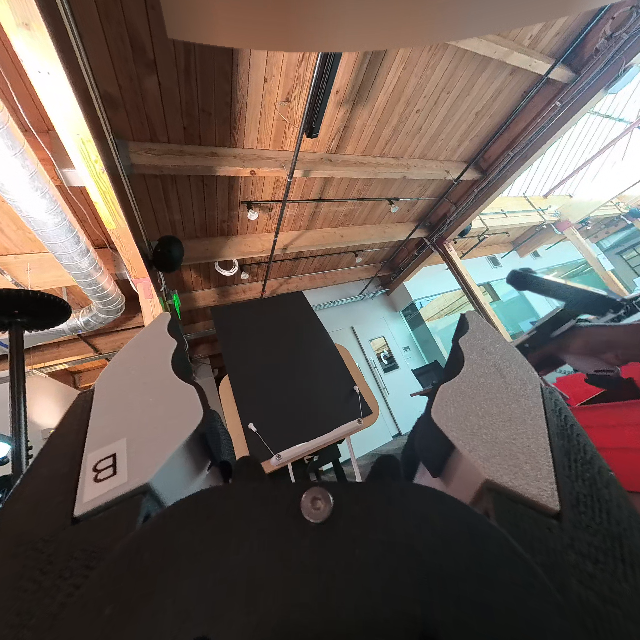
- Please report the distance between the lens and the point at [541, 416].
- 0.2 ft.
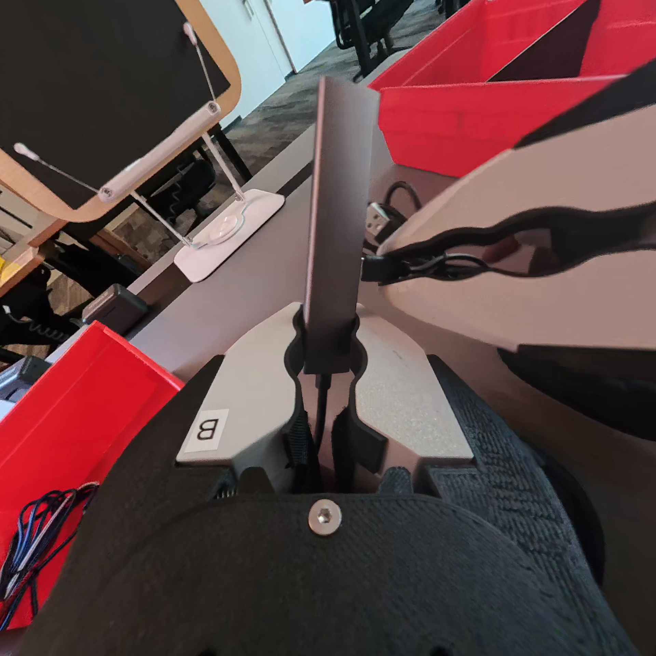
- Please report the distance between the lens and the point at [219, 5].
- 11.0 ft.
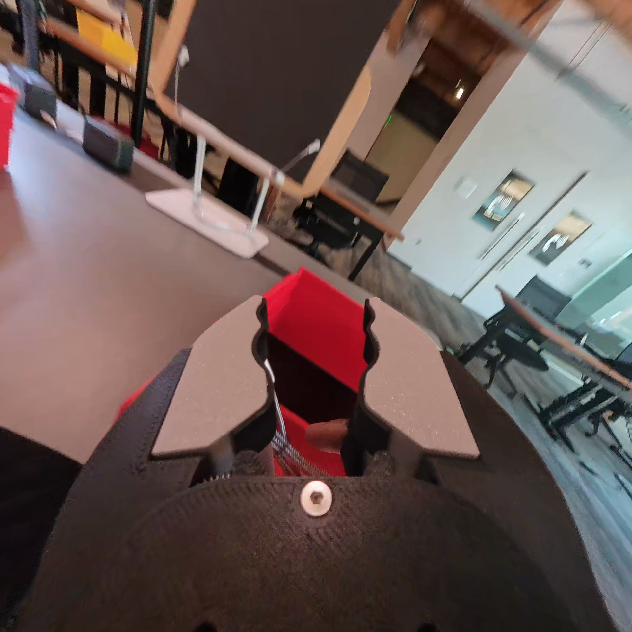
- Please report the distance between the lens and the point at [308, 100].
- 1.5 ft.
